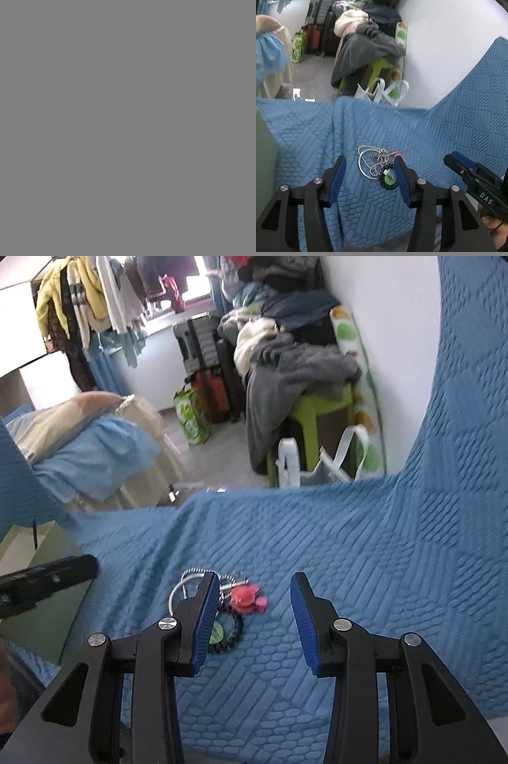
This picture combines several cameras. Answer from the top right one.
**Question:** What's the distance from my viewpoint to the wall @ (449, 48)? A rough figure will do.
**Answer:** 44 centimetres

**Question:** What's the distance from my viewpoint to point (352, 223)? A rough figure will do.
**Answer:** 14 centimetres

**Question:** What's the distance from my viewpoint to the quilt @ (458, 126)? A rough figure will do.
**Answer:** 34 centimetres

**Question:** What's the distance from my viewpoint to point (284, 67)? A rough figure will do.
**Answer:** 39 centimetres

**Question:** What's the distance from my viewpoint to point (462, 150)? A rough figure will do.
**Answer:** 32 centimetres

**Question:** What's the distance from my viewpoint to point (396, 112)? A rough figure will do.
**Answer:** 37 centimetres

